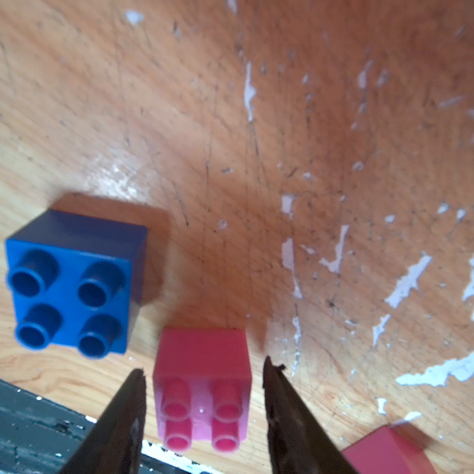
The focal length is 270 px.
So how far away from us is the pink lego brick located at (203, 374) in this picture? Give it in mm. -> 82 mm
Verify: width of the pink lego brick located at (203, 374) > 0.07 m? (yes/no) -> No
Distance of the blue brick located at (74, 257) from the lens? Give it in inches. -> 2.6 in
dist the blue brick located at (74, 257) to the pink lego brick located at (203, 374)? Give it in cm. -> 5.0 cm
